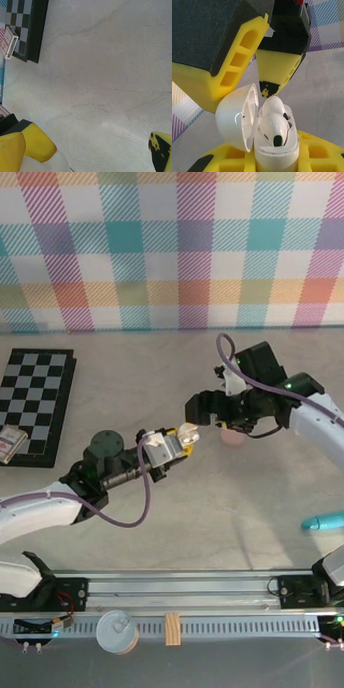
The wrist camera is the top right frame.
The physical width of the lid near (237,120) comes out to 2.1 centimetres.
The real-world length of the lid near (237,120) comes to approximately 3.0 centimetres.
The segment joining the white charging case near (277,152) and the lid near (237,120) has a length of 2.0 centimetres.
